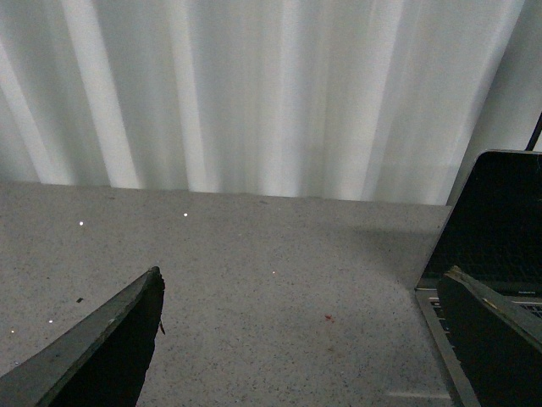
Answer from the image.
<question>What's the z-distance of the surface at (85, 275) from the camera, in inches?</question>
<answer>Somewhere near 17.5 inches.</answer>
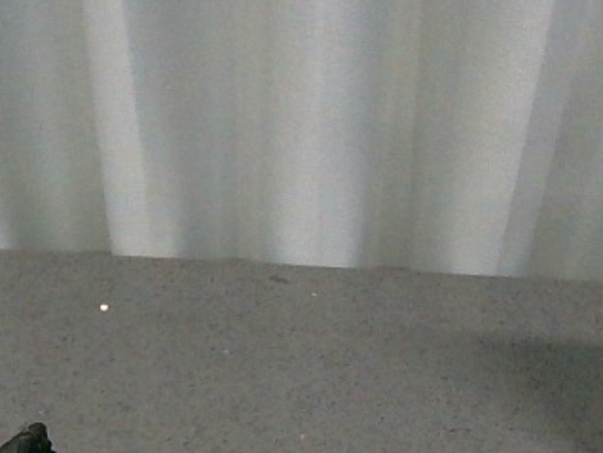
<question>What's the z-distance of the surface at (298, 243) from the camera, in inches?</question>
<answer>Somewhere near 25.1 inches.</answer>
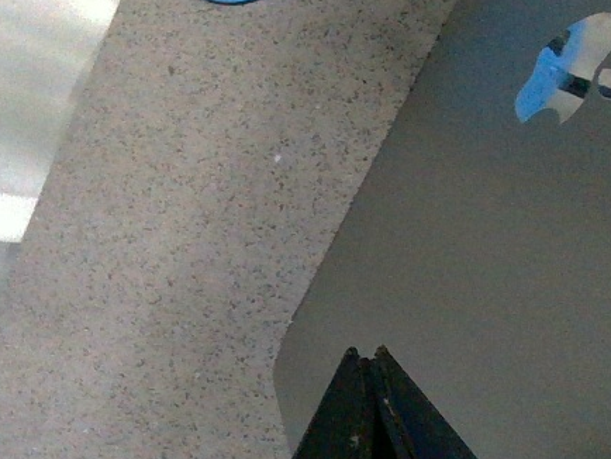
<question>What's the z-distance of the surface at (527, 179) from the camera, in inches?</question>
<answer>Somewhere near 8.3 inches.</answer>
